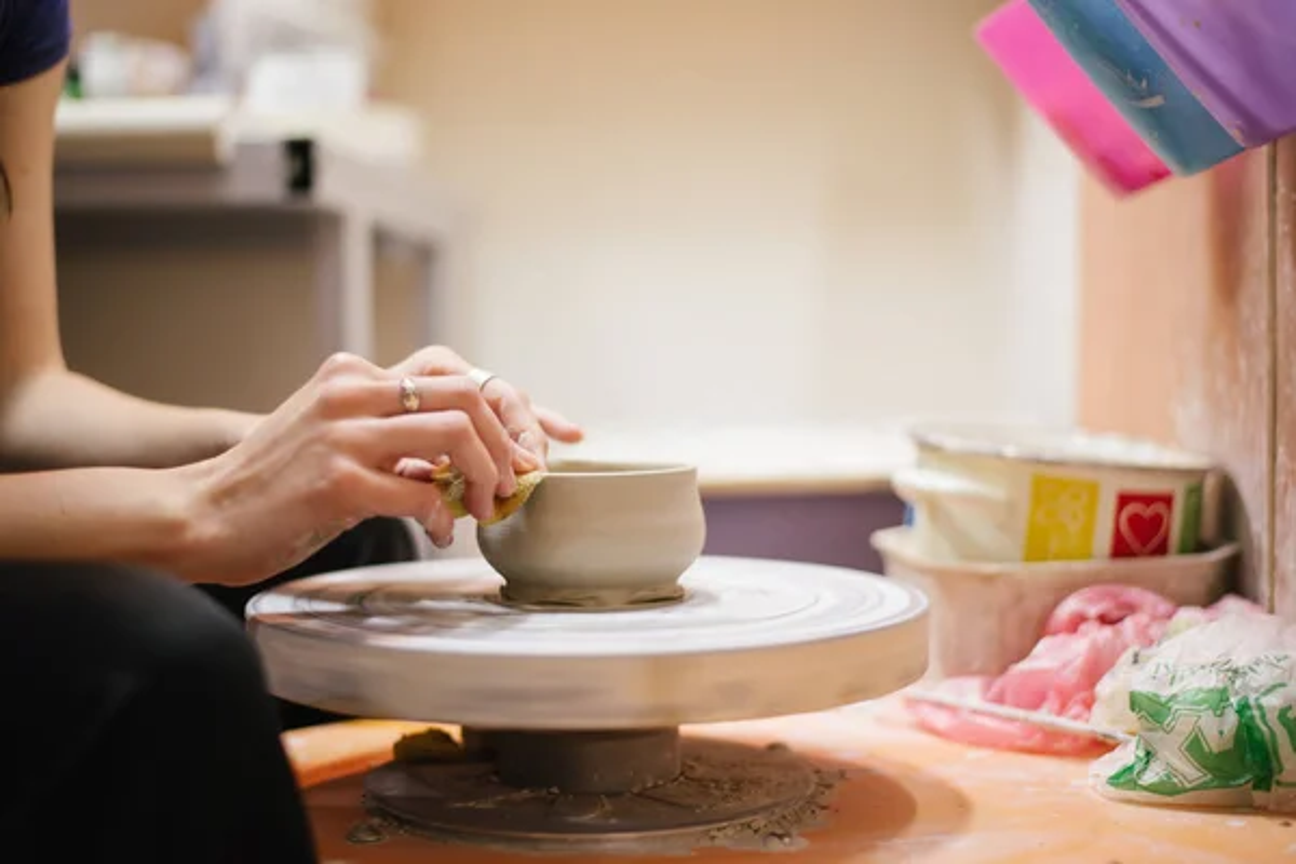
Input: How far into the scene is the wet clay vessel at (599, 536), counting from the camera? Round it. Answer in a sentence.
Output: The camera is separated from the wet clay vessel at (599, 536) by 105 centimeters.
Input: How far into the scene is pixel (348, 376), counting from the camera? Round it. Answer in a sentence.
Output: The camera is separated from pixel (348, 376) by 100 centimeters.
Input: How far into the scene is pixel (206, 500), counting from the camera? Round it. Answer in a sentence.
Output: The camera is separated from pixel (206, 500) by 99 centimeters.
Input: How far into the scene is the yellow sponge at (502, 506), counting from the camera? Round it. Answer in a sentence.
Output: The camera is separated from the yellow sponge at (502, 506) by 104 centimeters.
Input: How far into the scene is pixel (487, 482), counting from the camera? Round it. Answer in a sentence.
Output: The camera is separated from pixel (487, 482) by 101 centimeters.
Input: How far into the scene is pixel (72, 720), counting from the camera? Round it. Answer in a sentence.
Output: The camera is separated from pixel (72, 720) by 82 centimeters.
